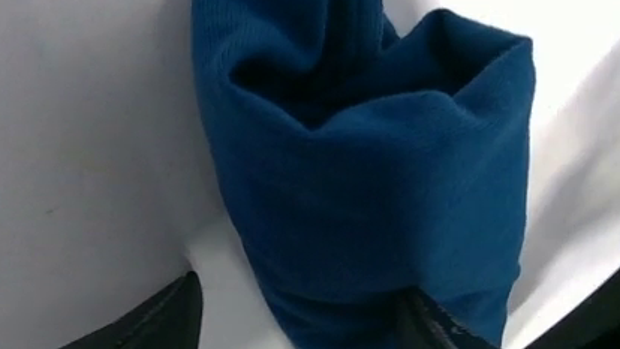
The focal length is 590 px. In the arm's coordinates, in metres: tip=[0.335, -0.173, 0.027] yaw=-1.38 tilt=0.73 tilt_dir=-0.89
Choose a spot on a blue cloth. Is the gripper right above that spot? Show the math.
Blue cloth: pixel (370, 149)
Going straight down, the gripper lands at: (296, 293)
Gap right in the image ≈ 0.002 m
Gap up in the image ≈ 0.048 m
Image right, in the arm's axes = (cos(yaw), sin(yaw)) = (cos(-1.38), sin(-1.38)) = (0.190, -0.982)
Image up, in the arm's axes = (-sin(yaw), cos(yaw)) = (0.982, 0.190)
Move = gap right × image right + gap up × image up = 0.002 × (0.190, -0.982) + 0.048 × (0.982, 0.190) = (0.048, 0.007) m
New position = tip + move = (0.335, -0.173) + (0.048, 0.007) = (0.383, -0.166) m
Length of the move = √(0.048² + 0.007²) = 0.049 m
Lined up (within 0.02 m)? 0.049 ≥ 0.02, so no
